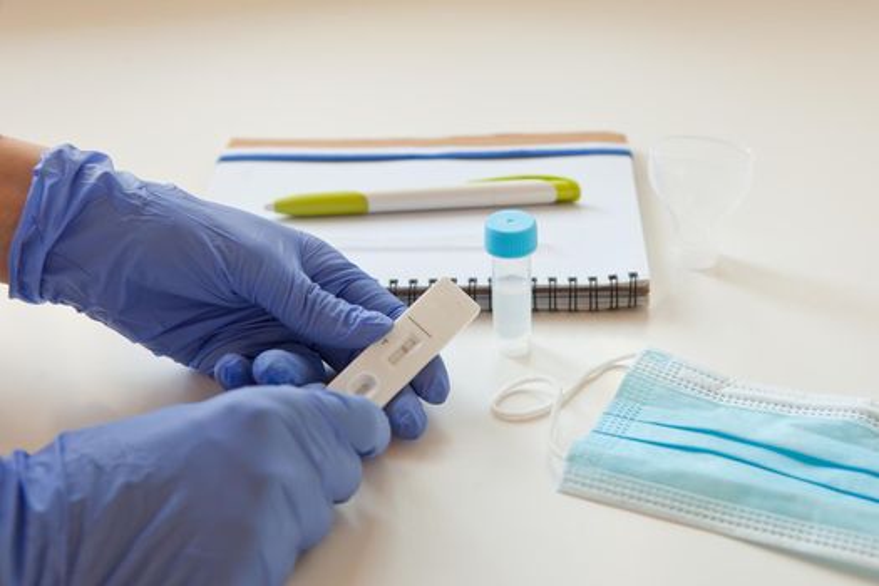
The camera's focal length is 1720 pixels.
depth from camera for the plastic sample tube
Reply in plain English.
The camera is separated from the plastic sample tube by 71.3 centimeters.
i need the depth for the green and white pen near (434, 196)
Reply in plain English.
In this image, the depth of the green and white pen near (434, 196) is roughly 78.8 centimeters.
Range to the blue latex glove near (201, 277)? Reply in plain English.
The photo places the blue latex glove near (201, 277) at a depth of 69.3 centimeters.
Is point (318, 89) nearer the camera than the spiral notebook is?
no
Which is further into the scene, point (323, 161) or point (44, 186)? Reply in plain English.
Of the pair point (323, 161) and point (44, 186), the one farther out is point (323, 161).
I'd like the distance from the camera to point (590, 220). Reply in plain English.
The depth of point (590, 220) is 77.7 centimeters.
